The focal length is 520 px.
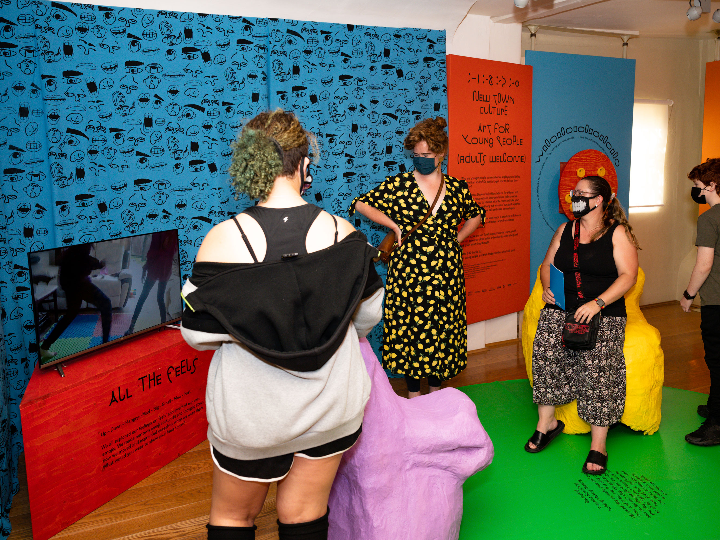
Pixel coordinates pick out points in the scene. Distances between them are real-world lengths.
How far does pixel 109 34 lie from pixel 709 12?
174 inches

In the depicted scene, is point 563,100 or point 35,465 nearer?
point 35,465

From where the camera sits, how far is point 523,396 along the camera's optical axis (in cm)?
369

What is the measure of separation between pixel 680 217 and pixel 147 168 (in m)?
5.90

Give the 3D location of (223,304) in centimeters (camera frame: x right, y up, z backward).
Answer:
(-34, -8, -128)

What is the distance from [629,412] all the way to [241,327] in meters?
2.62

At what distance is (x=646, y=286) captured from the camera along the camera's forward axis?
6.07 meters

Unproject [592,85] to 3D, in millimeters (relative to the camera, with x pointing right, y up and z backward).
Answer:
(2259, 1796, -5084)

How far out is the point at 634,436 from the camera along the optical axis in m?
3.11

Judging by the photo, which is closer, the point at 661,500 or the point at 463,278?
the point at 661,500

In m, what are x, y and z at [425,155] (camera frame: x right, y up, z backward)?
(0.39, 0.68, -3.08)

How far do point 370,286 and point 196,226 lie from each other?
86.7 inches

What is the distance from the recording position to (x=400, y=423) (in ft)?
6.19

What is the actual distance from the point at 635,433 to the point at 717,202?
1416 mm

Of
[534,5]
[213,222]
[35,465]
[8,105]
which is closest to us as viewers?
[35,465]

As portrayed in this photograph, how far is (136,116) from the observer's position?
10.2 feet

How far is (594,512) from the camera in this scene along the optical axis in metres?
2.42

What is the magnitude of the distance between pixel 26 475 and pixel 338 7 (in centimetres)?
346

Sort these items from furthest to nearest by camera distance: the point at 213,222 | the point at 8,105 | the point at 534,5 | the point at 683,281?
the point at 683,281
the point at 534,5
the point at 213,222
the point at 8,105

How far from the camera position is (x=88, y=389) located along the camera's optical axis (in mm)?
2487

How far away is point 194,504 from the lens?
102 inches

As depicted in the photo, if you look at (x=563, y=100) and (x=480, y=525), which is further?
(x=563, y=100)

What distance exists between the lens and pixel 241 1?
3.39 metres
